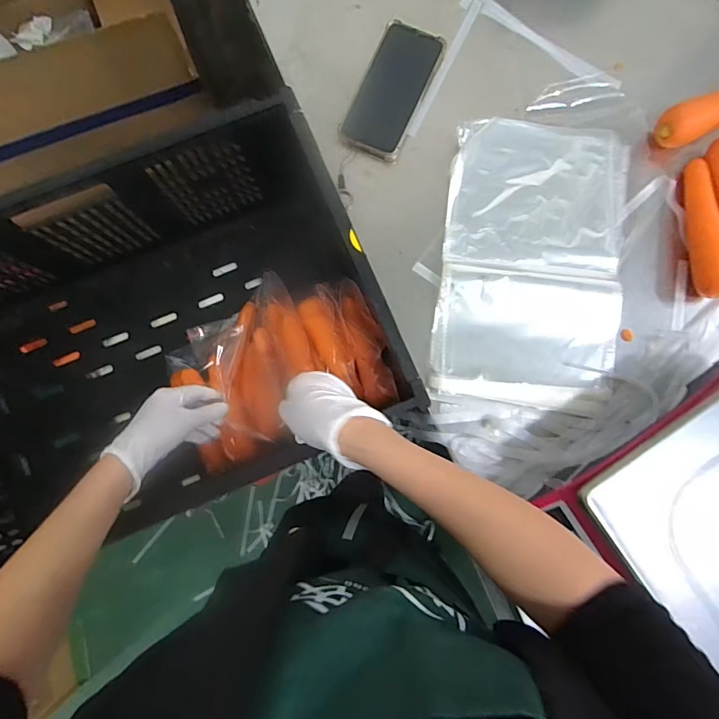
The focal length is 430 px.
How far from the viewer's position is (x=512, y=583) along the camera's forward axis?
0.292 metres

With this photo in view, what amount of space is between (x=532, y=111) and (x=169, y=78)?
0.684 m

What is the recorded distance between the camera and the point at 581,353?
496 millimetres

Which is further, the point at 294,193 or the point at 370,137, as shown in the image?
the point at 294,193

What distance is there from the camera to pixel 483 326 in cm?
49.4

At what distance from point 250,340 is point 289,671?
46.8 centimetres

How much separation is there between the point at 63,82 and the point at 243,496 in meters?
1.064

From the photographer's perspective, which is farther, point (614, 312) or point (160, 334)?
point (160, 334)

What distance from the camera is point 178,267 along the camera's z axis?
2.296ft

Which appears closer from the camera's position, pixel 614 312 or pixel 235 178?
pixel 614 312

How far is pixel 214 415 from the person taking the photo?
51.6cm

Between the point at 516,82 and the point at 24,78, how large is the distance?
2.852 feet

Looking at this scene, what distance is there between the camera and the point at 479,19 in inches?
21.85

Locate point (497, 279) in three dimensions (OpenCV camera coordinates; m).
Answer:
(0.159, -0.091, 0.492)

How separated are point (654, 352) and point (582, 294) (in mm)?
110

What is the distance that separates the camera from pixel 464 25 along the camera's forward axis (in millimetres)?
556

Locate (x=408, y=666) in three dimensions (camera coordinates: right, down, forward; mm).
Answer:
(25, 155, 216)

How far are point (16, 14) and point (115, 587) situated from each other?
142.9cm

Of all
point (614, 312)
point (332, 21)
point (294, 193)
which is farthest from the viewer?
point (294, 193)

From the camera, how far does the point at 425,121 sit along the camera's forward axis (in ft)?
1.767

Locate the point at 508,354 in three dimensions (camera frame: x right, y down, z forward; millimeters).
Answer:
(173, -5, 494)

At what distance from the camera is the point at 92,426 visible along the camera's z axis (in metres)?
0.677

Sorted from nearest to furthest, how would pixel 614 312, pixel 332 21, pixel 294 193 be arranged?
1. pixel 614 312
2. pixel 332 21
3. pixel 294 193
